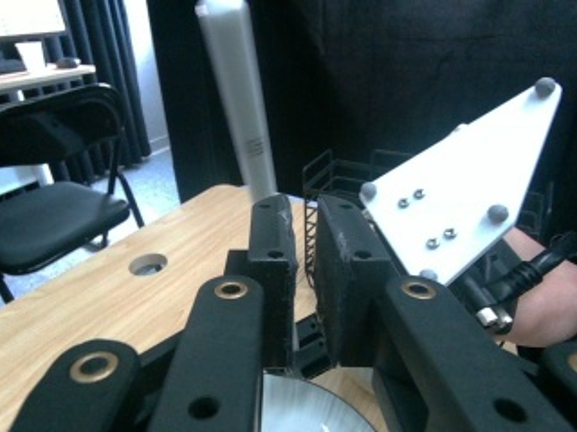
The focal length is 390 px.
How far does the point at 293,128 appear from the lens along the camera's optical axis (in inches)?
60.93

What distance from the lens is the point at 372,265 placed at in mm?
77

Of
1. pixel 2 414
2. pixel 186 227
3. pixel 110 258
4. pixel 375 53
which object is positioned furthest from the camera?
pixel 375 53

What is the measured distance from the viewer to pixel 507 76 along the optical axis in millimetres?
1103

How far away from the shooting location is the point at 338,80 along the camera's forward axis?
1363 mm

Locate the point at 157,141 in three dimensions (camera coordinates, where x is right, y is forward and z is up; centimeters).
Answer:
(-91.9, 269.7, 52.5)

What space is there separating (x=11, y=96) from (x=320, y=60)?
1.323 m

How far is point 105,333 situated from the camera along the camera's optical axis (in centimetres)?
39.7

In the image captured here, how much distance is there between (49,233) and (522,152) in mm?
1055

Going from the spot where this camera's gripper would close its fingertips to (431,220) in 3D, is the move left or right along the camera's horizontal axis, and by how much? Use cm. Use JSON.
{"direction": "right", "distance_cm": 5.3}

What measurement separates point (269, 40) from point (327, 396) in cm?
138.9

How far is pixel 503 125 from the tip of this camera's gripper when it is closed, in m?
0.101

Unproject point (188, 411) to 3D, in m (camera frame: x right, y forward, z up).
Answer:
(-0.012, 0.047, -0.024)

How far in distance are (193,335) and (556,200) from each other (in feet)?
4.443

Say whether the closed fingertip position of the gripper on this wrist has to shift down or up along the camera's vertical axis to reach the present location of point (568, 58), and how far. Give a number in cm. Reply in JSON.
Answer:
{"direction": "up", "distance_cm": 40.3}

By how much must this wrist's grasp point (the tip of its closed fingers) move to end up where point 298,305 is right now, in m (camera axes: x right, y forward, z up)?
(0.008, 0.319, -0.091)

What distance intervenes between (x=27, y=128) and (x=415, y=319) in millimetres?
952

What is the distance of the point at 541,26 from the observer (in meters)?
1.020

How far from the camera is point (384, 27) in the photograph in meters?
1.222

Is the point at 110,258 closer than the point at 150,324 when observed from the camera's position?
No

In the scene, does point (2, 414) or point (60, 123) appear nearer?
point (2, 414)

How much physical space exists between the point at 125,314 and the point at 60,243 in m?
0.637

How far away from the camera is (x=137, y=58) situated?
7.831 ft

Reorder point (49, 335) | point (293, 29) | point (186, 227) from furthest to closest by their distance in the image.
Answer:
point (293, 29) > point (186, 227) > point (49, 335)

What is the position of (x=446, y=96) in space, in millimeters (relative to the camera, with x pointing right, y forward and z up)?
(474, 1209, 362)

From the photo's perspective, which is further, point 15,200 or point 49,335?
point 15,200

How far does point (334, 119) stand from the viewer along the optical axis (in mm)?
1434
